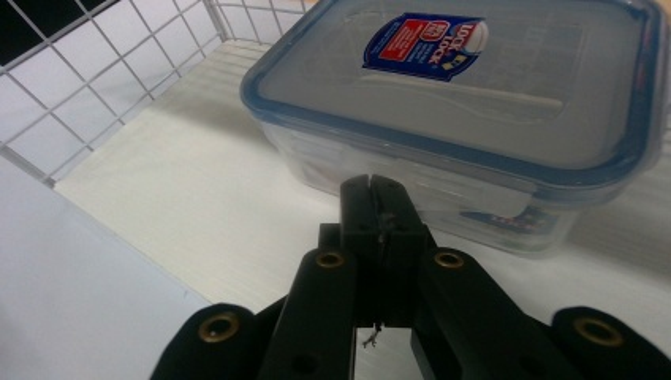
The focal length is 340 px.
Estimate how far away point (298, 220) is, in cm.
14.8
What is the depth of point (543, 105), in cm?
9.3
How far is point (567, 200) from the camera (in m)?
0.08
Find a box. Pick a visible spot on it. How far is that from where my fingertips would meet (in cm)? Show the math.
Where the fingertips would meet: at (361, 216), depth ≈ 11.2 cm
Box: at (467, 119), depth ≈ 9.5 cm
Ahead = object depth - fingertip depth = 9.5 - 11.2 = -1.7 cm
Right of the fingertips ≈ 2.8 cm
Down from the fingertips ≈ -2.8 cm
Total distance = sqrt(ahead^2 + right^2 + down^2) = sqrt((-1.7)^2 + 2.8^2 + (-2.8)^2) = 4.3 cm
